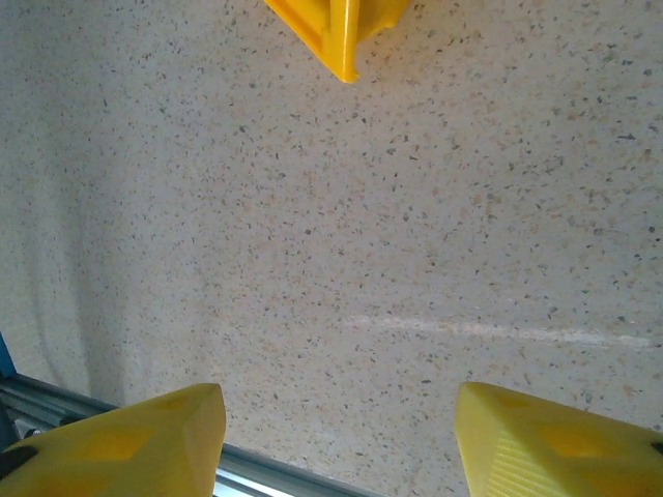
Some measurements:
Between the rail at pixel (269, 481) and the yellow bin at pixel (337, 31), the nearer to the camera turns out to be the yellow bin.
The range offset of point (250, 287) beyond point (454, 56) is 4.2 inches.
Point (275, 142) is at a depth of 9.3 inches.
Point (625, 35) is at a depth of 5.7 inches.
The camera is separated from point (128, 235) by 13.4 inches.
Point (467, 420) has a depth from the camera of 3.4 inches.
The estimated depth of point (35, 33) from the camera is 12.7 inches.
